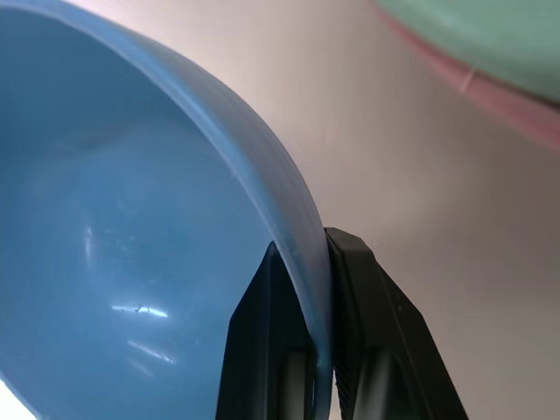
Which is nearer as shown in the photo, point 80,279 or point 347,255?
point 347,255

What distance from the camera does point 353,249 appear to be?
76mm

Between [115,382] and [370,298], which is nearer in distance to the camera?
[370,298]

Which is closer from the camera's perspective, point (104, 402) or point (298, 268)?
point (298, 268)

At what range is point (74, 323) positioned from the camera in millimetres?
143

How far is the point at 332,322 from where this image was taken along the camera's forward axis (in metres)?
0.07

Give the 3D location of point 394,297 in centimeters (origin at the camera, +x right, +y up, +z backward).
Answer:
(2.2, -1.7, -6.8)

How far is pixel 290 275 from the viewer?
0.06 metres

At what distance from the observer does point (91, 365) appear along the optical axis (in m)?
0.14

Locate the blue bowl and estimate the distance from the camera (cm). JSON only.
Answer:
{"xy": [132, 244], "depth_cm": 14.1}

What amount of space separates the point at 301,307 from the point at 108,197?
10.3 cm

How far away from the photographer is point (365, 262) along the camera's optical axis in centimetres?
7.3

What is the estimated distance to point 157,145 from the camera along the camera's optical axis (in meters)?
0.12

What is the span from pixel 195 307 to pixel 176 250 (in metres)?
0.02

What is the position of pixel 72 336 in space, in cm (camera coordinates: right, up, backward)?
(-8.7, -5.2, -14.2)

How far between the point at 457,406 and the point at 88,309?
141 mm

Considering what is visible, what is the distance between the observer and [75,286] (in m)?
0.14

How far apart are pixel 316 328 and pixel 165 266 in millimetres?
94
